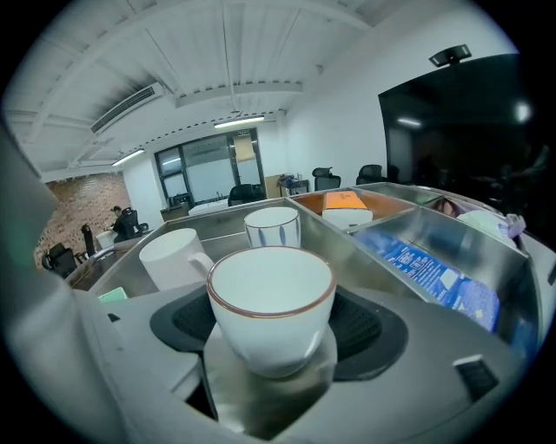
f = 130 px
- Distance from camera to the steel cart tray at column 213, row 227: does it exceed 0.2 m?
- yep
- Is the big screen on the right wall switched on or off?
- The big screen looks switched off, as it is dark.
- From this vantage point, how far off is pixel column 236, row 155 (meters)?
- Looks like 3.73 m.
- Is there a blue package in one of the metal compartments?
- Yes, a blue package with white printing lies in the compartment on the right.
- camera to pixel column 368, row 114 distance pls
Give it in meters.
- Depth: 1.03 m.
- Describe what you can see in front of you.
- I see a white cup with a brown rim between my dark gripper pads, with a white mug, a striped cup and metal compartments holding packages behind it, in an office-like room with chairs and a large dark screen.
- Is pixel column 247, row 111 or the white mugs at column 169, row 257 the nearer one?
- Going with the white mugs at column 169, row 257.
